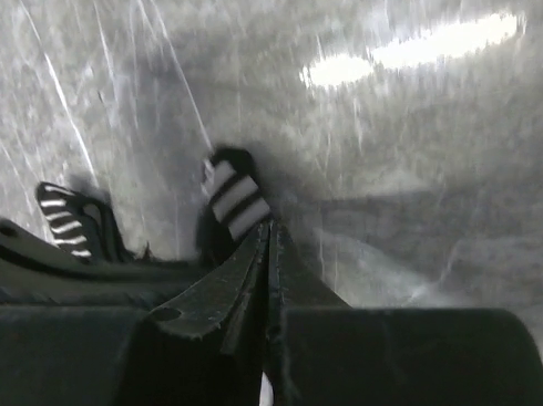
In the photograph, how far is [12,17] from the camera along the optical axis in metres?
0.254

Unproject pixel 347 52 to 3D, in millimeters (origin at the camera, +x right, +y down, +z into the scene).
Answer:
(22, -44, 125)

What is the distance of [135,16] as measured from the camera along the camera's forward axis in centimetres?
18.2

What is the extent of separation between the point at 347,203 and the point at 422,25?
2.36 inches

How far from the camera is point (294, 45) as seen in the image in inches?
5.36

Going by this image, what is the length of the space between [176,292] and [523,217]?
11.4 centimetres

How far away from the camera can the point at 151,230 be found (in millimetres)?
235

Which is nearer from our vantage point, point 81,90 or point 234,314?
point 234,314

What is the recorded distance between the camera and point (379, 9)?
0.375 feet

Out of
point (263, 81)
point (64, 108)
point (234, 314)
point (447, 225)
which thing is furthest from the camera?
point (64, 108)

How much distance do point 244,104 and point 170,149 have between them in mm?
55

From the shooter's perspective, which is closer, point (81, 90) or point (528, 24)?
point (528, 24)

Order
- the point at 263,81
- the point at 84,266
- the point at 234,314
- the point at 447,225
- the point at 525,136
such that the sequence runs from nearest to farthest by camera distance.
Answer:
the point at 234,314
the point at 525,136
the point at 447,225
the point at 263,81
the point at 84,266

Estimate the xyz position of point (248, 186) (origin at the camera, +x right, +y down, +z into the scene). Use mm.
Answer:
(-9, -6, 166)

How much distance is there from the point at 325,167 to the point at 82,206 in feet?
0.576

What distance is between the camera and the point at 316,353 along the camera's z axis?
32 millimetres

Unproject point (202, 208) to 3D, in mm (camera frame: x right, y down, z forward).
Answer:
(-31, 2, 198)

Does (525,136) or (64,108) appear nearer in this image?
(525,136)

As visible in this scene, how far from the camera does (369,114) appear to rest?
0.128 meters

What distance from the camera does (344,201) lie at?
0.145 m

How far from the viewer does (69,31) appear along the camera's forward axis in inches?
8.65

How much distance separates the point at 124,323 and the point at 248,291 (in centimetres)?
5.7

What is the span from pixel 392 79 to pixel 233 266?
67 millimetres
